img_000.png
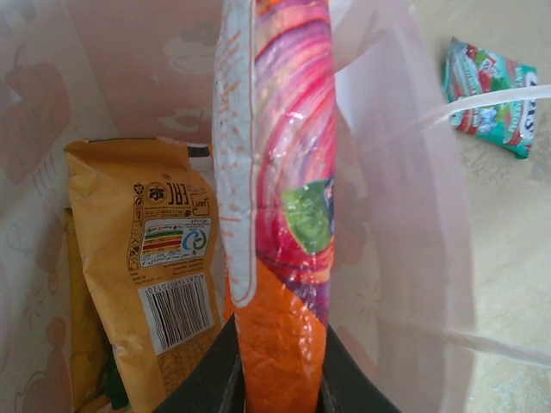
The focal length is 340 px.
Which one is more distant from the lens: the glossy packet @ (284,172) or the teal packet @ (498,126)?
Out of the glossy packet @ (284,172) and the teal packet @ (498,126), the one further from the camera is the teal packet.
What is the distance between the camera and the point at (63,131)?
From the viewpoint of this photo, the point at (63,131) is 168 mm away.
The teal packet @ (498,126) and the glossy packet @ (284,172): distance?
Taking depth into account, the teal packet @ (498,126) and the glossy packet @ (284,172) are 499 mm apart.
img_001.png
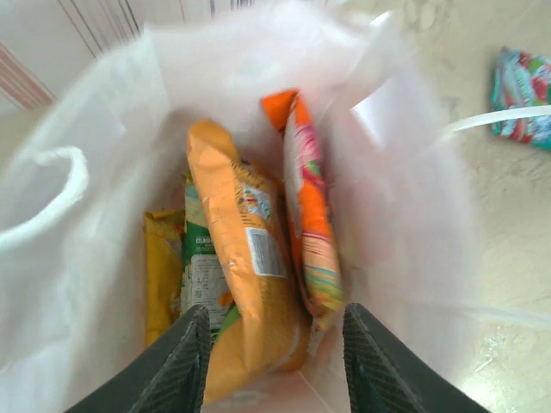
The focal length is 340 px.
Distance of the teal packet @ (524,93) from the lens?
The estimated depth of the teal packet @ (524,93) from the camera is 428 mm.
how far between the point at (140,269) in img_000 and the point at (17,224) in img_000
Measured in 3D, the distance from the point at (140,269) in img_000 to the point at (17,224) in img_000 is 65 mm.
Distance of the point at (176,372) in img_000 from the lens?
The distance from the camera to the point at (176,372) in img_000 is 149 mm.
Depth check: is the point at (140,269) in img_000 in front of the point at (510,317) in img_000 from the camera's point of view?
Yes
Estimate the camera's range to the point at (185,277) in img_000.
The point at (185,277) in img_000 lies at roughly 165 mm from the camera.
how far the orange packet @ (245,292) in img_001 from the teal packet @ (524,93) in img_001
The Euclidean distance from the orange packet @ (245,292) in img_001 to the teal packet @ (524,93) in img_001 measures 462 mm.
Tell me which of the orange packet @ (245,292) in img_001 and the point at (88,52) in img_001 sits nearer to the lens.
Of the orange packet @ (245,292) in img_001 and the point at (88,52) in img_001, the shallower in depth is the orange packet @ (245,292) in img_001.
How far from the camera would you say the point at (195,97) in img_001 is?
The point at (195,97) in img_001 appears at a camera distance of 206 mm.
